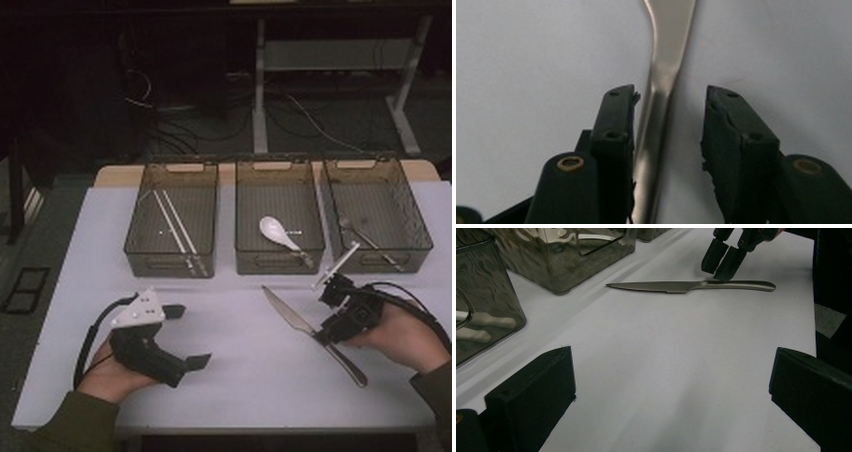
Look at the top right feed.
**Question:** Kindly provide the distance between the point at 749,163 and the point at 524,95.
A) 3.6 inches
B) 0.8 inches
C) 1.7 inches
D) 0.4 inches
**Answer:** A)

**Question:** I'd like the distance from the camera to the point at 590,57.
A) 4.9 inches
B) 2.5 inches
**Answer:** A)

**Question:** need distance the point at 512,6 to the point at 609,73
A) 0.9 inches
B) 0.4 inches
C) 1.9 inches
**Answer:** C)

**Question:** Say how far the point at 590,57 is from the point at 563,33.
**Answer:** 0.6 inches

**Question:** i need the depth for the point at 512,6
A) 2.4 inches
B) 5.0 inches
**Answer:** B)

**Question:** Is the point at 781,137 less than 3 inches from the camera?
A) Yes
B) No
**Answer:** B)

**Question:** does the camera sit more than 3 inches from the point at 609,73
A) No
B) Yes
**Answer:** B)

